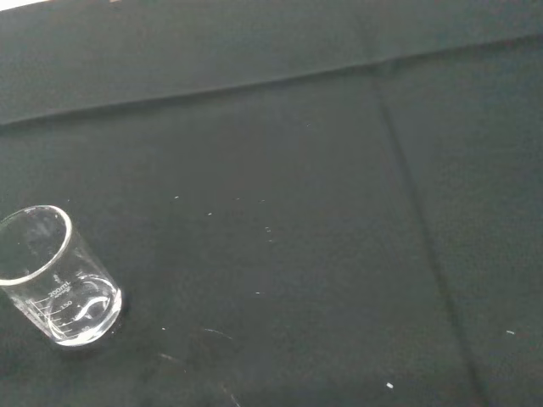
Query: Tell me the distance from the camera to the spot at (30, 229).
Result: 0.390 meters
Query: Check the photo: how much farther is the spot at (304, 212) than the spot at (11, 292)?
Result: 0.119 meters
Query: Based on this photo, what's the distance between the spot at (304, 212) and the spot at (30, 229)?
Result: 0.223 meters
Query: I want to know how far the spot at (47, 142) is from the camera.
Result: 0.597 meters
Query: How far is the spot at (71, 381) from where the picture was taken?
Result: 0.391 meters
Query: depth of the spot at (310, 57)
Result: 0.630 meters
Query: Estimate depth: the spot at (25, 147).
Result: 0.598 meters
